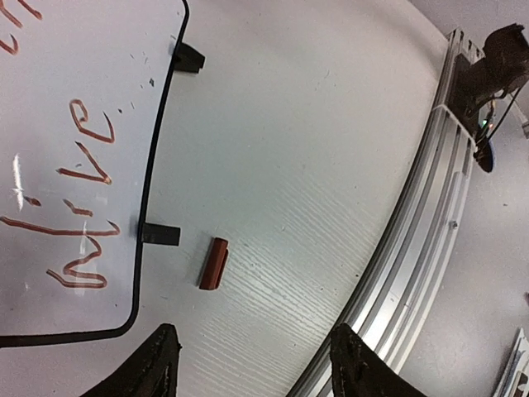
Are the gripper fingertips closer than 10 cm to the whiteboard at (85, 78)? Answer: Nope.
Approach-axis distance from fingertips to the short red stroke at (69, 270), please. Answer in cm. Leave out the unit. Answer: 3
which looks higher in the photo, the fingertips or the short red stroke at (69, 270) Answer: The short red stroke at (69, 270).
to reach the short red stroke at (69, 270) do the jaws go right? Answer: Nope.
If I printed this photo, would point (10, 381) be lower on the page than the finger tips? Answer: Yep.
